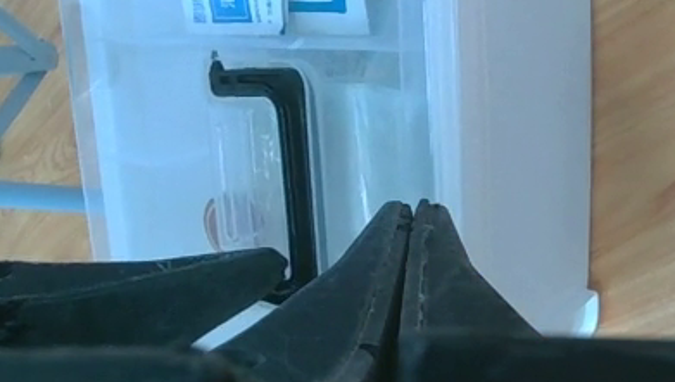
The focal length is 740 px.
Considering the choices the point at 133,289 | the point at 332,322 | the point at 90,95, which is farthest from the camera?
the point at 90,95

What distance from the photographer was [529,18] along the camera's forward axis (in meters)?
0.239

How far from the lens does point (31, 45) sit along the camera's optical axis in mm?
486

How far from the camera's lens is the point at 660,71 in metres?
0.273

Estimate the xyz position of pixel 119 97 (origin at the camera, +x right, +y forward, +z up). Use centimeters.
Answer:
(-8.6, 30.7, 3.8)

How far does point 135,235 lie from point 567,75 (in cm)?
18.6

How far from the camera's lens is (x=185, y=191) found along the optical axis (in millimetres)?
314

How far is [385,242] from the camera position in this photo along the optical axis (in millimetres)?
118

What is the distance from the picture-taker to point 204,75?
28.9cm

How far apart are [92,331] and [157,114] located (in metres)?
0.114

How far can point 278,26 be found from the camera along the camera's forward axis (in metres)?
0.250

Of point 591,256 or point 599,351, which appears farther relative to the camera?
point 591,256

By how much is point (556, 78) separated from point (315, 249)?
0.107 meters

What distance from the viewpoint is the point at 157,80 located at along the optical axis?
0.987 ft

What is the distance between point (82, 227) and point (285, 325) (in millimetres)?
533

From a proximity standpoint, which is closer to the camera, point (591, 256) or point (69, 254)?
point (591, 256)

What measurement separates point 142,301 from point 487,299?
148mm

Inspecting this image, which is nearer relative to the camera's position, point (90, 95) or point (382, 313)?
point (382, 313)

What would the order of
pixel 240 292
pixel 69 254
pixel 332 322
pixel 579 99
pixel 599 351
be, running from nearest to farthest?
pixel 599 351
pixel 332 322
pixel 240 292
pixel 579 99
pixel 69 254

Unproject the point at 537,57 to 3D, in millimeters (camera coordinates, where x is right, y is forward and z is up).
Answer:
(69, 247, 46)

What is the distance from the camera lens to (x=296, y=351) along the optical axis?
78 mm

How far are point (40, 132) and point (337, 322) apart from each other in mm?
555

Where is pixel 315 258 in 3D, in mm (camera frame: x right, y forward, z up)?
(-7, 266, -23)
